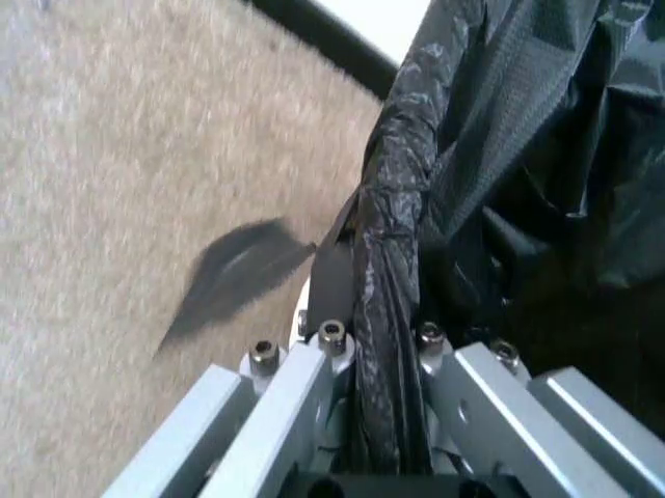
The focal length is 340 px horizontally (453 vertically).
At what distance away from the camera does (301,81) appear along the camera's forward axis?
0.438 meters

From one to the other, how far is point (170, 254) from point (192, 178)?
6.6cm

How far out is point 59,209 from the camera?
29.9 cm

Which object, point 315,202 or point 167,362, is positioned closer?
point 167,362

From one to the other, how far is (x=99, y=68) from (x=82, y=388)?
0.778 feet

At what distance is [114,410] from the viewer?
0.924 feet

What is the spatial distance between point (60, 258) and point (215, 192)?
0.142 m

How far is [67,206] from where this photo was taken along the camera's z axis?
0.302 meters

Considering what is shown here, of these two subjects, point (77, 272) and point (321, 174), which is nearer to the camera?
point (77, 272)

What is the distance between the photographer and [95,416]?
27.5cm

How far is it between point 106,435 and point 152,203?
0.160 m

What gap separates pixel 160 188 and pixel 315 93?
0.214 metres

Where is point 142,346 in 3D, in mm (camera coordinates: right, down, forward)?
(-168, 62, 300)

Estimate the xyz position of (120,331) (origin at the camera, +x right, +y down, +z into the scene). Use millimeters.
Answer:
(-187, 51, 296)

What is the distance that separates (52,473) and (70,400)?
40mm

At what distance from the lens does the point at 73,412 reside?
10.59 inches

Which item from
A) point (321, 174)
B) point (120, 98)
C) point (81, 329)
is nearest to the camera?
point (81, 329)

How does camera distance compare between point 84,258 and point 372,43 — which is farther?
point 372,43

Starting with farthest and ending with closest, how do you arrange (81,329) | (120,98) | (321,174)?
(321,174)
(120,98)
(81,329)

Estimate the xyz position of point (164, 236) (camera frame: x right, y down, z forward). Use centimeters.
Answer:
(-16.2, -1.3, 32.8)

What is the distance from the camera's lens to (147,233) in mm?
322

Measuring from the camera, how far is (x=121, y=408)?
284 millimetres

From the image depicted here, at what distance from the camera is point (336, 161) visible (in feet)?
1.406
